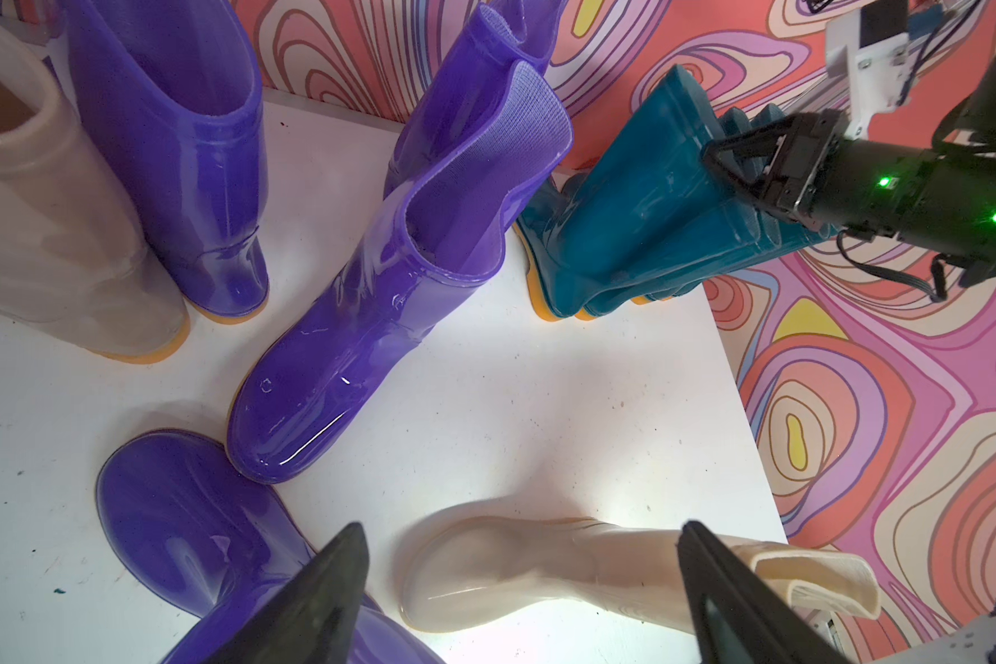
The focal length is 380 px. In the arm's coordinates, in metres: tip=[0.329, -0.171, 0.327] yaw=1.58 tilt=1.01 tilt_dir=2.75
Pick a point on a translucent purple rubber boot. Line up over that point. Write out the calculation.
Translucent purple rubber boot: at (485, 43)
Spot straight below the gripper: (337, 523)
Error right in the image ≈ -0.001 m
Error up in the image ≈ 0.253 m
Image right, in the arm's axes = (cos(yaw), sin(yaw)) = (cos(1.58), sin(1.58)) = (-0.009, 1.000)
Image up, in the arm's axes = (-sin(yaw), cos(yaw)) = (-1.000, -0.009)
Move = error right · image right + error up · image up = -0.001 · (-0.009, 1.000) + 0.253 · (-1.000, -0.009) = (-0.253, -0.003) m
New position = tip + move = (0.329, -0.171) + (-0.253, -0.003) = (0.076, -0.174) m
Length of the move = √((-0.253)² + (-0.003)²) = 0.253 m
Already lined up (within 0.02 m)? 0.253 ≥ 0.02, so no
